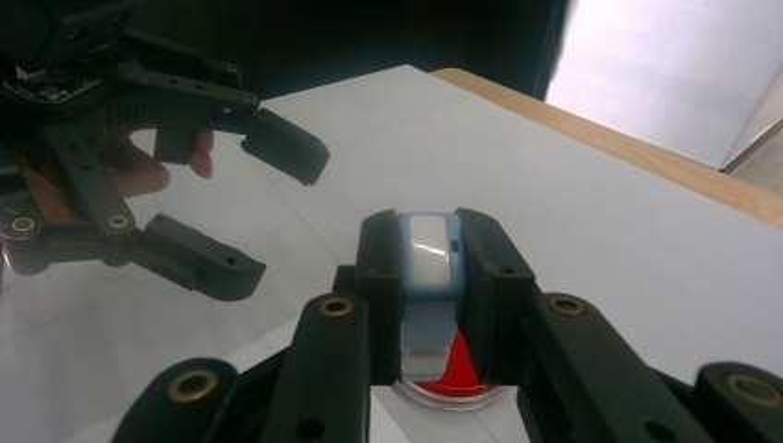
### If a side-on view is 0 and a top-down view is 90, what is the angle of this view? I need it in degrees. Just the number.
39

